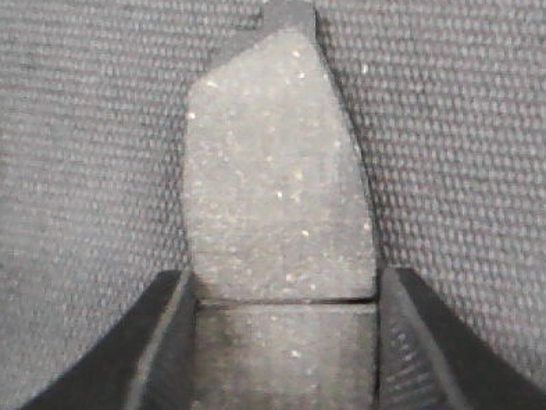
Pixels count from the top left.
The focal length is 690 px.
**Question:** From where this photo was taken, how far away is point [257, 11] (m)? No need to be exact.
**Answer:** 0.14 metres

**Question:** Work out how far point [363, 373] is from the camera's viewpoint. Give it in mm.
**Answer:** 121 millimetres

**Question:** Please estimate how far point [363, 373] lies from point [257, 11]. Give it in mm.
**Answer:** 75 millimetres

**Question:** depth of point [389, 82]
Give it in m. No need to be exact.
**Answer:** 0.14 metres

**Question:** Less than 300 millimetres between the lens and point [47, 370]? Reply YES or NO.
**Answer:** YES

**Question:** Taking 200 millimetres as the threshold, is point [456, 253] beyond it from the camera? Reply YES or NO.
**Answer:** NO

